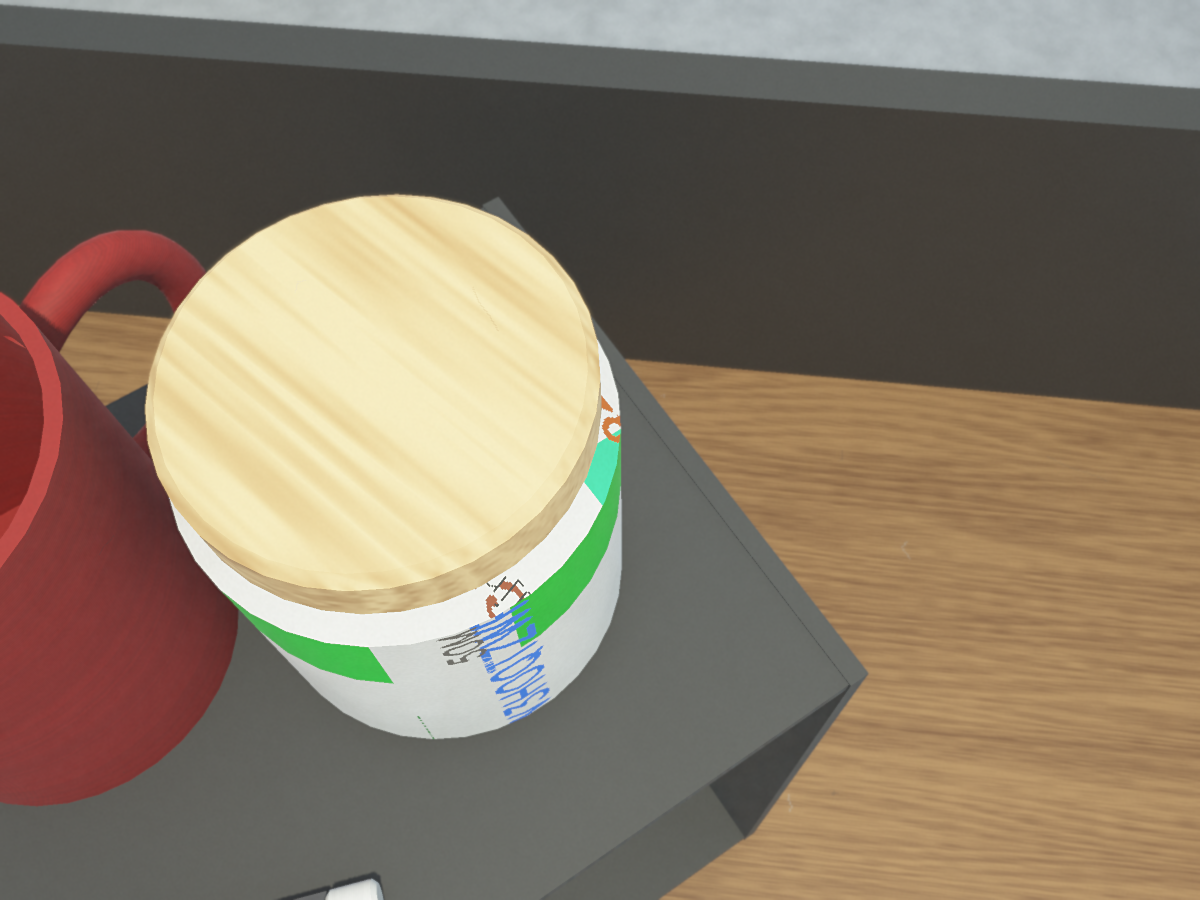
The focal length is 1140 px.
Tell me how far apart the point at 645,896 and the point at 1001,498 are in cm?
25.1

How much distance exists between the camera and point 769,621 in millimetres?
262

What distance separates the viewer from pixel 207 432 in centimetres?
17.9

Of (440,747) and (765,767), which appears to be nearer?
(440,747)

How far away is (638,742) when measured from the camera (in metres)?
0.25

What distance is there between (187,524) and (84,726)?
0.06m

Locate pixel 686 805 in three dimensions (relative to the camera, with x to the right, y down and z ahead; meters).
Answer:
(0.037, 0.151, 0.484)

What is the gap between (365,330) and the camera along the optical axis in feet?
0.61

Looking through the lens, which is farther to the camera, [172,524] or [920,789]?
[920,789]

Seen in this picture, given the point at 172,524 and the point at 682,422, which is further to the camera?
the point at 682,422

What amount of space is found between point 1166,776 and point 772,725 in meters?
0.33

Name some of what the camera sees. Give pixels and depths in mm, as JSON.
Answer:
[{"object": "jar", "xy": [398, 458], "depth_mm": 177}]

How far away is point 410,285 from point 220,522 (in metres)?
0.05

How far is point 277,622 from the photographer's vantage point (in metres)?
0.19

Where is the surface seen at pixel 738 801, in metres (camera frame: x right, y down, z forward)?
(0.054, 0.138, 0.447)

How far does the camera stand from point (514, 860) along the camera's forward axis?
9.45 inches

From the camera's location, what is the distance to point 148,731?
238mm

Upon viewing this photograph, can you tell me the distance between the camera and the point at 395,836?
243 mm
